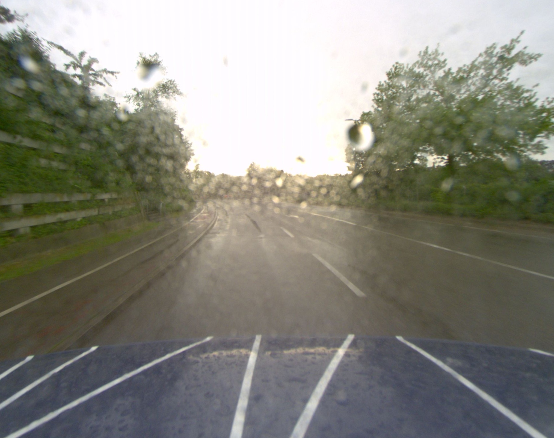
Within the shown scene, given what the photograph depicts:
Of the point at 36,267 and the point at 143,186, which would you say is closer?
the point at 36,267

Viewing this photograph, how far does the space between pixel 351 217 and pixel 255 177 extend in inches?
2091

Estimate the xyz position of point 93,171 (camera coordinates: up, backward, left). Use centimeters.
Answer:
(193, -1065, 760)

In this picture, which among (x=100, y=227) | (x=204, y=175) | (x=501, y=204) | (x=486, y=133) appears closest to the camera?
(x=100, y=227)

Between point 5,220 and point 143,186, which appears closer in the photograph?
point 5,220

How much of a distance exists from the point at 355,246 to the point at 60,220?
29.0 ft

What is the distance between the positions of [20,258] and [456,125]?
17.5 m

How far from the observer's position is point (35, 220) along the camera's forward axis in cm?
680

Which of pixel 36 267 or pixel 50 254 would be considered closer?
pixel 36 267

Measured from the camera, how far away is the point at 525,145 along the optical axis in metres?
13.2

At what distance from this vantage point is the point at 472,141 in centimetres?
1479

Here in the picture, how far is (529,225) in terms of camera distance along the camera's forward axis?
9.89 m

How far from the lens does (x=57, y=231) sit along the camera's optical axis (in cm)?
764

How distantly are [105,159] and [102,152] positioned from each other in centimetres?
45

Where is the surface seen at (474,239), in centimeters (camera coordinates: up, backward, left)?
(-56, -845, -570)

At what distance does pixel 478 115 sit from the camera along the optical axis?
39.7 ft

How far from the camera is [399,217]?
14780 mm

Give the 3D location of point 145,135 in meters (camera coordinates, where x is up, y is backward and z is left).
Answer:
(6.84, -21.34, 10.92)

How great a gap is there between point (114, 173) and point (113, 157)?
1520 mm

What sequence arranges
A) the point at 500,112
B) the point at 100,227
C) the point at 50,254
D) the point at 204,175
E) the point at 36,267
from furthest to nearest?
the point at 204,175, the point at 500,112, the point at 100,227, the point at 50,254, the point at 36,267

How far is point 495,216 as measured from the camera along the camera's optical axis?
11.6 meters

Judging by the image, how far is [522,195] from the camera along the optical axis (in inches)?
426

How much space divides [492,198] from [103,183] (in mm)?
16676
